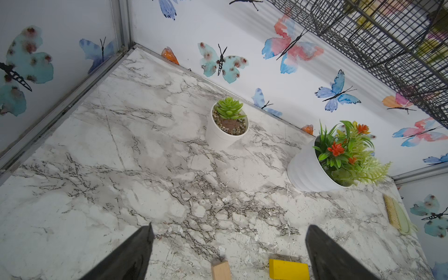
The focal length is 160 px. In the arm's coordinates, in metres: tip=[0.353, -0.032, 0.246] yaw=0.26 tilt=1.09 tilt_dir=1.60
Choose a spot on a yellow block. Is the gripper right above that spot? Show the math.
Yellow block: at (283, 270)
Where the gripper would land: (171, 244)
Error right in the picture ≈ 0.224 m
Error up in the picture ≈ -0.041 m
Picture right, in the arm's axes = (cos(yaw), sin(yaw)) = (cos(0.26), sin(0.26)) = (0.966, 0.257)
Picture up, in the arm's axes = (-sin(yaw), cos(yaw)) = (-0.257, 0.966)
Move = error right · picture right + error up · picture up = 0.224 · (0.966, 0.257) + (-0.041) · (-0.257, 0.966) = (0.227, 0.018) m
New position = tip + move = (0.353, -0.032) + (0.227, 0.018) = (0.580, -0.014) m
Distance to move = √(0.227² + 0.018²) = 0.228 m
Lined up (within 0.02 m)? 0.228 ≥ 0.02, so no
